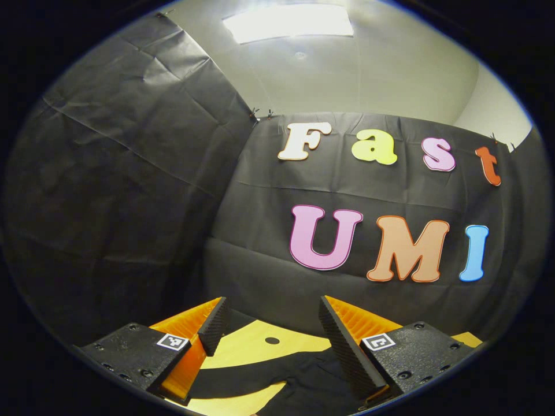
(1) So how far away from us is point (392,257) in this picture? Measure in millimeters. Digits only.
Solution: 590
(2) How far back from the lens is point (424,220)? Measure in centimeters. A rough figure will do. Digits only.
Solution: 57
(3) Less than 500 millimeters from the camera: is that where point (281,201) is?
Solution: no
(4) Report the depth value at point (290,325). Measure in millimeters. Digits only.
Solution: 649
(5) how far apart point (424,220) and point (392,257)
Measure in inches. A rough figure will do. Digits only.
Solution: 9
